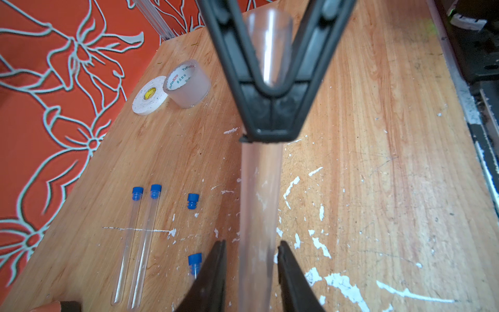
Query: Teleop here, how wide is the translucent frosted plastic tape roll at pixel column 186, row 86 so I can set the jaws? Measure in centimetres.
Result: 8.7
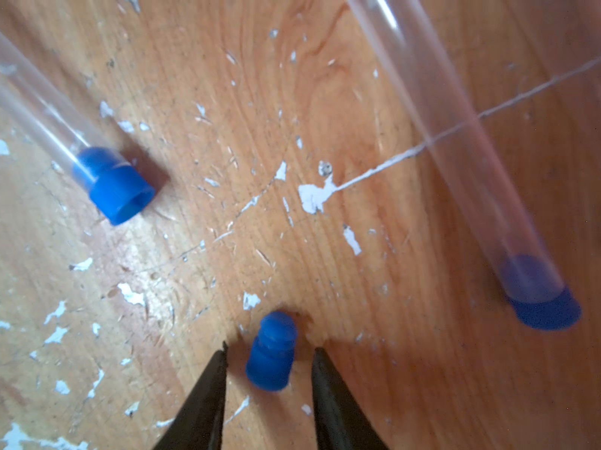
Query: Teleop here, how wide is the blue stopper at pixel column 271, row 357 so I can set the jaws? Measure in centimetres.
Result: 1.5
